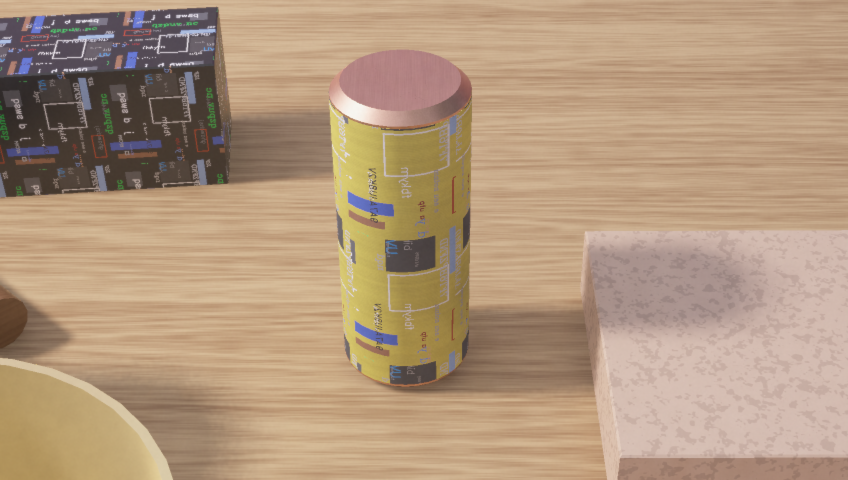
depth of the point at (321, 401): 532 millimetres
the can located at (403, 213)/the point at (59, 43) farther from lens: The point at (59, 43)
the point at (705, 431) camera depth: 469 millimetres
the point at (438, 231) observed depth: 490 millimetres
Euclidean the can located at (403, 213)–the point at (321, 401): 99 millimetres
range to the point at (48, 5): 821 millimetres
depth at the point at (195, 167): 651 millimetres
